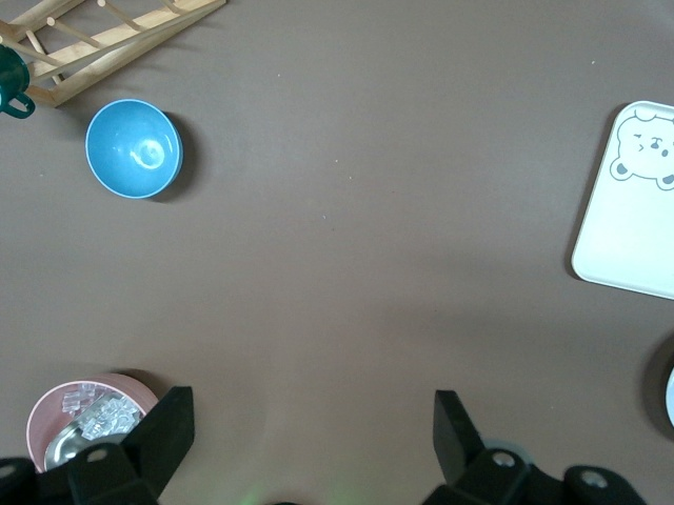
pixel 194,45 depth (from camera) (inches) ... 23.3
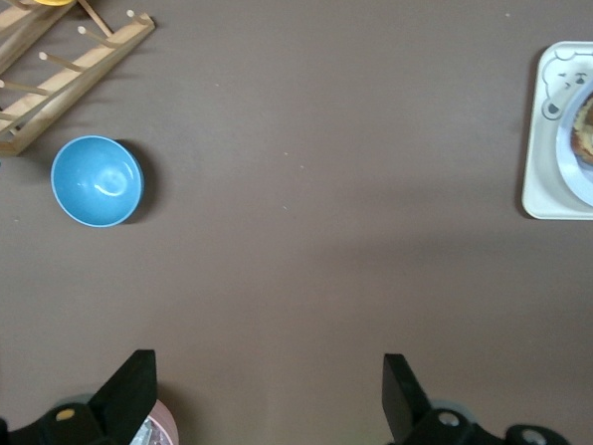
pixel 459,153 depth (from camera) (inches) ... 24.0
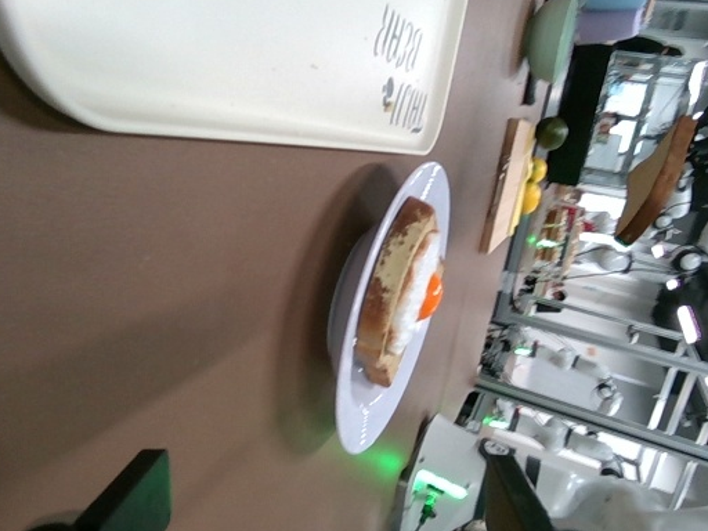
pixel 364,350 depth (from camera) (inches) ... 13.7
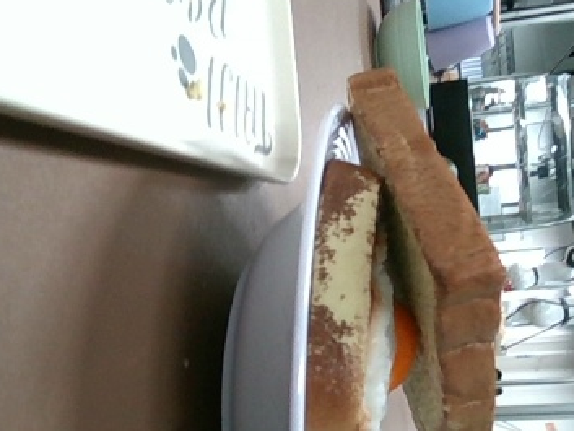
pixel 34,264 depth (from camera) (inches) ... 5.6
